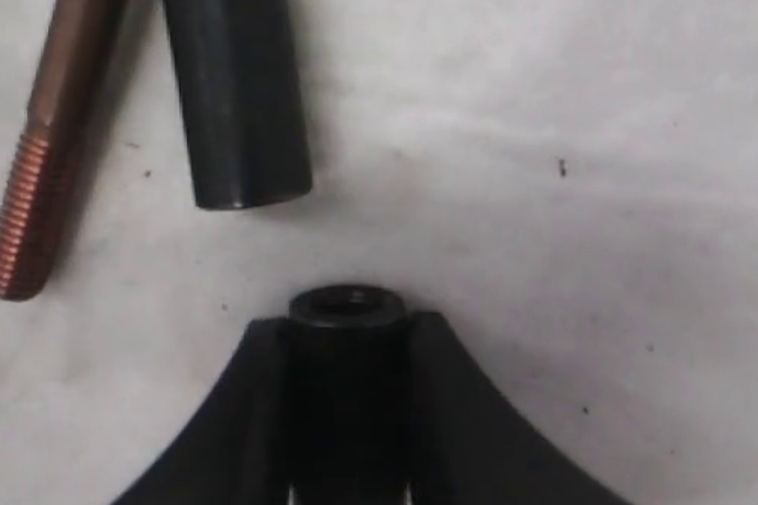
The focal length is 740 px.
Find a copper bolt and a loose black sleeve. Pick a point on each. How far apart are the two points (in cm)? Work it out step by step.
Copper bolt: pixel (80, 61), depth ~ 10.7 cm
Loose black sleeve: pixel (238, 86), depth ~ 10.0 cm
Offset in the image plane ~ 2.4 cm
Depth offset = 10.7 - 10.0 = 0.7 cm
Distance = sqrt(offset in the image plane**2 + depth offset**2) = sqrt(2.4**2 + 0.7**2) = 2.5 cm
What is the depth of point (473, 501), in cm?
7.0
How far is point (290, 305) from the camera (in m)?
0.112
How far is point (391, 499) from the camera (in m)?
0.106
